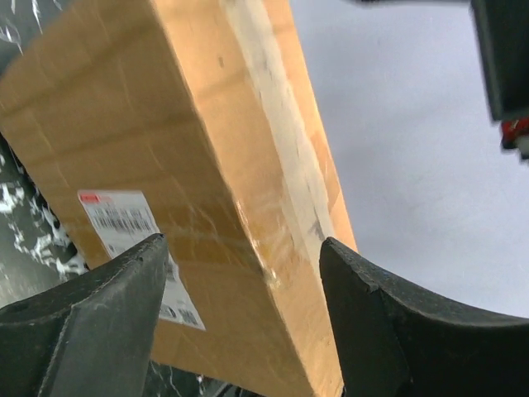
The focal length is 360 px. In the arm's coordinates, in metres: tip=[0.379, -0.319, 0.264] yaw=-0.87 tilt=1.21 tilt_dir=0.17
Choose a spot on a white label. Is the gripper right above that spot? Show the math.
White label: pixel (119, 212)
Going straight down, the gripper lands at: (9, 234)
Error right in the picture ~ 0.022 m
Error up in the picture ~ 0.015 m
Picture right, in the arm's axes = (cos(yaw), sin(yaw)) = (cos(-0.87), sin(-0.87)) = (0.645, -0.764)
Picture up, in the arm's axes = (-sin(yaw), cos(yaw)) = (0.764, 0.645)
Move = error right * picture right + error up * picture up = 0.022 * (0.645, -0.764) + 0.015 * (0.764, 0.645) = (0.026, -0.007) m
Goal = tip + move = (0.379, -0.319) + (0.026, -0.007) = (0.405, -0.326) m
Distance to move = sqrt(0.026**2 + (-0.007)**2) = 0.027 m
Lined up (within 0.02 m)? 0.027 >= 0.02, so no
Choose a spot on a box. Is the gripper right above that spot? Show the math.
Box: pixel (150, 105)
Going straight down, the gripper lands at: (9, 234)
Error right in the picture ~ -0.014 m (measured in the arm's xy plane; from this camera angle, the point appears right of the landing spot)
Error up in the picture ~ 0.064 m
Picture right, in the arm's axes = (cos(yaw), sin(yaw)) = (cos(-0.87), sin(-0.87)) = (0.645, -0.764)
Picture up, in the arm's axes = (-sin(yaw), cos(yaw)) = (0.764, 0.645)
Move = error right * picture right + error up * picture up = -0.014 * (0.645, -0.764) + 0.064 * (0.764, 0.645) = (0.040, 0.052) m
Goal = tip + move = (0.379, -0.319) + (0.040, 0.052) = (0.419, -0.267) m
Distance to move = sqrt(0.040**2 + 0.052**2) = 0.066 m
Lined up (within 0.02 m)? 0.066 >= 0.02, so no
